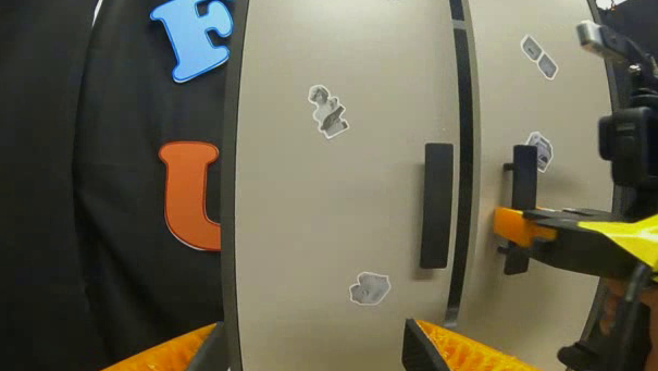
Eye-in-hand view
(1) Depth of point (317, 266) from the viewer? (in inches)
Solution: The depth of point (317, 266) is 14.0 in.
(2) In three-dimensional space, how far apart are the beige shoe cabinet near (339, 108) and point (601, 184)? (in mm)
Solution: Between the beige shoe cabinet near (339, 108) and point (601, 184), the distance is 332 mm.
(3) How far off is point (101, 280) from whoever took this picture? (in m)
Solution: The camera is separated from point (101, 280) by 0.682 m.
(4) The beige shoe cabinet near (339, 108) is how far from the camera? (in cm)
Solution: The depth of the beige shoe cabinet near (339, 108) is 34.8 cm.
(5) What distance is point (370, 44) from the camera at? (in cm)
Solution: The range from the camera to point (370, 44) is 34.7 cm.
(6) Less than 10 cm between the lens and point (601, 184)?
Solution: nope
